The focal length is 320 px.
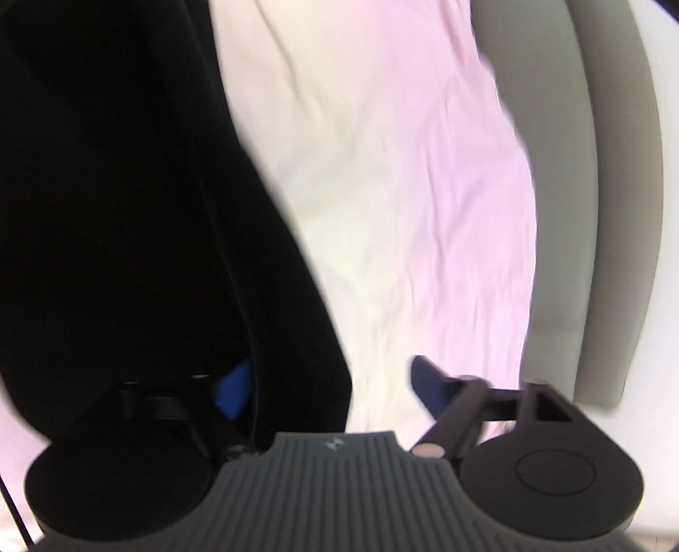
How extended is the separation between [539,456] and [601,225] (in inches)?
35.99

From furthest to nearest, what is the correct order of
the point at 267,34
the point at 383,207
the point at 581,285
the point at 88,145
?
1. the point at 581,285
2. the point at 383,207
3. the point at 267,34
4. the point at 88,145

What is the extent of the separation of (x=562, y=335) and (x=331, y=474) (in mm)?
1003

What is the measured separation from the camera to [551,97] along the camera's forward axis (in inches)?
22.22

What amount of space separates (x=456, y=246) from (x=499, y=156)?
0.678ft

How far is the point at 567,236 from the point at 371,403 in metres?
0.74

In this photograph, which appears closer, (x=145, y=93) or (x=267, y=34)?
(x=145, y=93)

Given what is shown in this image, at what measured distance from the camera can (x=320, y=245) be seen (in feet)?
0.75

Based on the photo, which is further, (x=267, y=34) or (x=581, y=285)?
(x=581, y=285)

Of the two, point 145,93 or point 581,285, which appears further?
point 581,285

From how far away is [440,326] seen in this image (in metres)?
0.36

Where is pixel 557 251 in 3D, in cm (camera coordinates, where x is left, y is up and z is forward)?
(-58.7, 9.3, 70.8)

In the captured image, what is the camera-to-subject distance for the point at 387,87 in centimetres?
27.2

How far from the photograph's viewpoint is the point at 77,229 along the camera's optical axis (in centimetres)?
11.2

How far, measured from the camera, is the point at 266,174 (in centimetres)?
19.4

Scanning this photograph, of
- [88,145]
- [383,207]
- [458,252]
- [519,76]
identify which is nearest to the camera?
[88,145]

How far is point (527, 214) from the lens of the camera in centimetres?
48.7

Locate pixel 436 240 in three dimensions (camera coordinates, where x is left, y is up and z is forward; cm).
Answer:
(-10.8, 5.1, 34.3)

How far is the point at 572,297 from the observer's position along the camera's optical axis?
2.399ft

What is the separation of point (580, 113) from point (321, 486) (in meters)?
0.93

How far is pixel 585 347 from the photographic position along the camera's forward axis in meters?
0.77

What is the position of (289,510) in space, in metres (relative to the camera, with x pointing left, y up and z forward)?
(0.008, -0.035, 0.040)

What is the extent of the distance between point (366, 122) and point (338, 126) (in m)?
0.04
